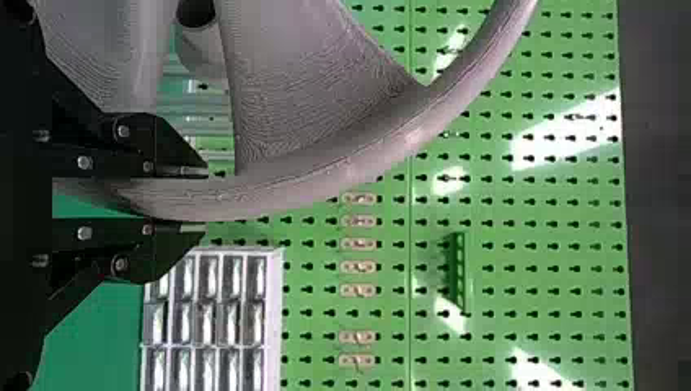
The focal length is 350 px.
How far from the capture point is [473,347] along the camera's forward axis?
706mm

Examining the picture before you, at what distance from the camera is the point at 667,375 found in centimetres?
86.5

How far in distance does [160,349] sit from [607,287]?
857 mm

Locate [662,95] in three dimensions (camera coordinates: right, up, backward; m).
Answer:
(0.844, 0.278, -0.933)

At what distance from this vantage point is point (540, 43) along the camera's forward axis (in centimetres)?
85.5

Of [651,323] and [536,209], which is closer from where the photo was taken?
[536,209]

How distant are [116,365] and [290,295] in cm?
30.3

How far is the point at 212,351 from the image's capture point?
559 millimetres

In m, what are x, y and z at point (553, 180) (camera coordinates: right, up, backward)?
(0.441, 0.040, -0.749)

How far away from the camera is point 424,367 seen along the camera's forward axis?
27.56 inches

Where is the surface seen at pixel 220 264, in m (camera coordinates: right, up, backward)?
(-0.205, -0.107, -0.568)

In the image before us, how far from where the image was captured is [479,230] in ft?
2.383

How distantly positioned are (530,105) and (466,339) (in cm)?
51.5

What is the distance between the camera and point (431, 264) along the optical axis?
0.717 metres

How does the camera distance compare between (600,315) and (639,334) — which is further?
(639,334)

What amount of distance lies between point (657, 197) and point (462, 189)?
597 mm

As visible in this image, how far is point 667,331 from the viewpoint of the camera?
0.877 meters

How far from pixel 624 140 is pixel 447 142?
1.805ft

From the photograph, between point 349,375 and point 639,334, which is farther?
point 639,334

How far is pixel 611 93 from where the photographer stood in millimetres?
829

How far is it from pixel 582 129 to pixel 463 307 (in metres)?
0.470
